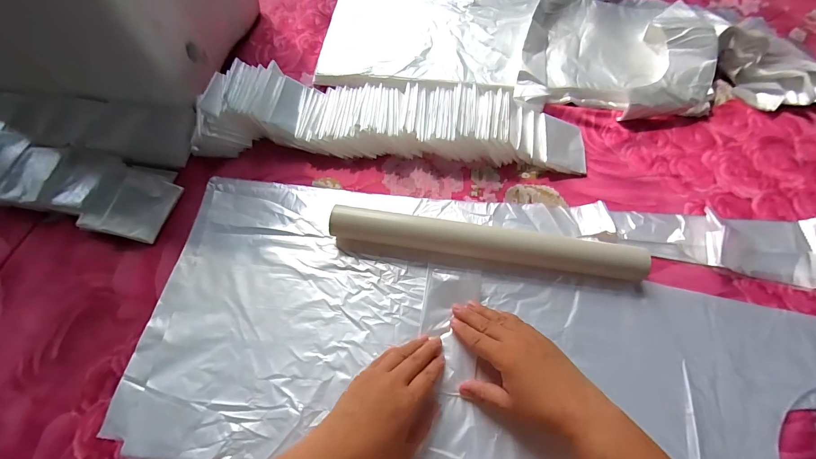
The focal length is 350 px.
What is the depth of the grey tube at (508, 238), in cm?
41.4
